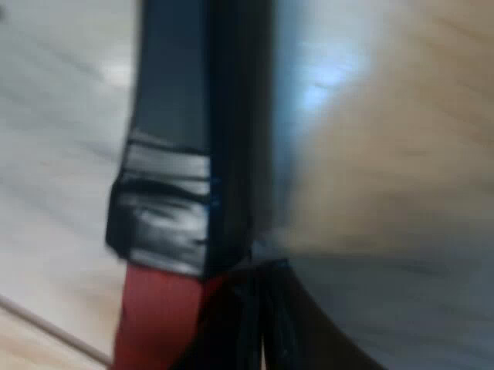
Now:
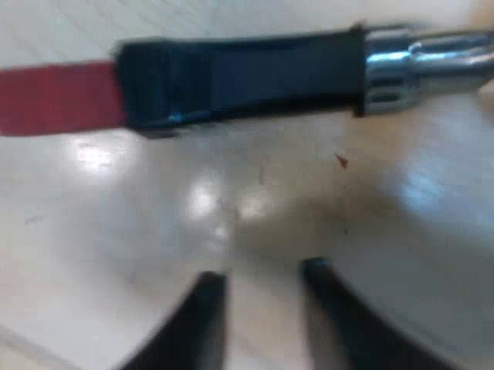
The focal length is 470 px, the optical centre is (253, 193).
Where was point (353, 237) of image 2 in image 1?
out of view
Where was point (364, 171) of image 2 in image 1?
out of view
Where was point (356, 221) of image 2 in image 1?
out of view
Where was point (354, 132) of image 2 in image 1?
out of view
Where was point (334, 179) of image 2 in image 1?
out of view
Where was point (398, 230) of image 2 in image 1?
out of view
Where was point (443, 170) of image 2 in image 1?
out of view
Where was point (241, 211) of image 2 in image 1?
out of view
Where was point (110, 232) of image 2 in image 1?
out of view
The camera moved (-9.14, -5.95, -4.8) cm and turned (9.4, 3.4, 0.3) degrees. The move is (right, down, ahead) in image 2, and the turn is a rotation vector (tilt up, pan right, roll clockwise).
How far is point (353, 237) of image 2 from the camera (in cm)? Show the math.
Same point in image 1: out of view, so can't triangulate
Depth: about 16.3 cm
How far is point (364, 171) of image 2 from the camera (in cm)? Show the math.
Same point in image 1: out of view, so can't triangulate
Depth: about 15.8 cm
